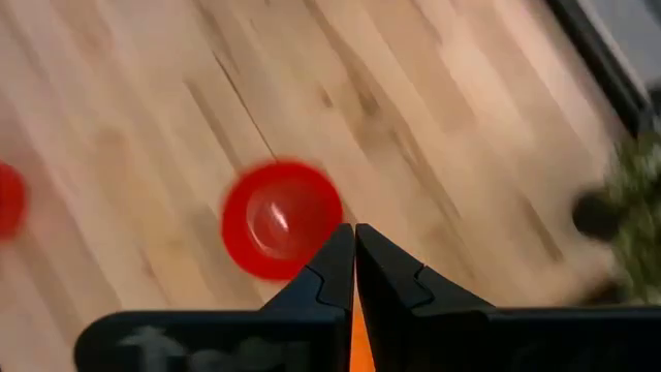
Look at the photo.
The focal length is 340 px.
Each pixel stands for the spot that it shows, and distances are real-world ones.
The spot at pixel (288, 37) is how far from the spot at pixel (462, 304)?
About 379mm apart.
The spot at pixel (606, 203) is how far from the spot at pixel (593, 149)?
About 87mm apart.
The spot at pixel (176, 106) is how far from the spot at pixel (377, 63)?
About 232mm apart.
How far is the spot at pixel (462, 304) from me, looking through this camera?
I'd say 60mm.
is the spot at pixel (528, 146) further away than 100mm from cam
yes
